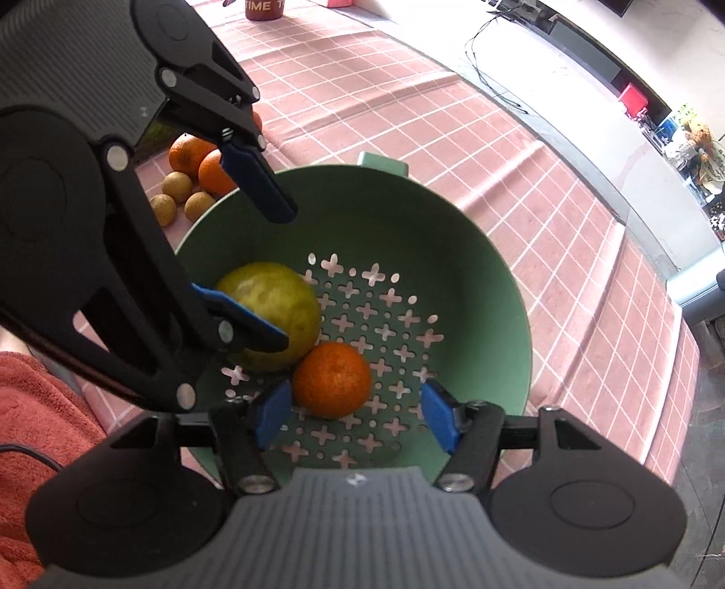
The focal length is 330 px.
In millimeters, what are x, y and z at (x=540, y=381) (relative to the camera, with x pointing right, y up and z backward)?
(157, -65, -256)

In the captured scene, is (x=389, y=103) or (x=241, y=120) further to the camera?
(x=389, y=103)

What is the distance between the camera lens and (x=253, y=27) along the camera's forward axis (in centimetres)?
40.6

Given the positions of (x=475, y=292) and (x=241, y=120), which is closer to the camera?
(x=241, y=120)

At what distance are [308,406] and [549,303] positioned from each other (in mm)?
244

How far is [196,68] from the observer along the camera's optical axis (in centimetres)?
9.6

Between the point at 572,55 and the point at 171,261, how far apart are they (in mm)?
1952

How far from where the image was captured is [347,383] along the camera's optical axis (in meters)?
0.188

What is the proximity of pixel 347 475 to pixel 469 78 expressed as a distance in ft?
5.491

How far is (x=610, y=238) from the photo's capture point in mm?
360

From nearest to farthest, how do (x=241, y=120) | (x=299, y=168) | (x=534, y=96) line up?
(x=241, y=120) < (x=299, y=168) < (x=534, y=96)

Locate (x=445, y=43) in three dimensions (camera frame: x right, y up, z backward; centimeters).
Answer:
(44.5, 132.6, -129.8)

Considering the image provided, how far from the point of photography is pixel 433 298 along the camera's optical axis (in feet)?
0.798

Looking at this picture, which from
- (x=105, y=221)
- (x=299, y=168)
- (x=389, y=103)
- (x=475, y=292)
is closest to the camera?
(x=105, y=221)

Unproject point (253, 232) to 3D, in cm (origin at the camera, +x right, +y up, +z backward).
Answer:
(-6.2, 4.4, -19.6)

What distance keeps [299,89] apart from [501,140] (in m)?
0.265

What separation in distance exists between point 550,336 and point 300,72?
1.384 ft

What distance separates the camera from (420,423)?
0.220 metres

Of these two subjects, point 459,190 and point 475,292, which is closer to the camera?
point 475,292

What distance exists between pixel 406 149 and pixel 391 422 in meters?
0.269

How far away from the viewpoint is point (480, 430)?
0.080m

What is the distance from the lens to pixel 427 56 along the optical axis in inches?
49.08

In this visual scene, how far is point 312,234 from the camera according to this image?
22.8 centimetres
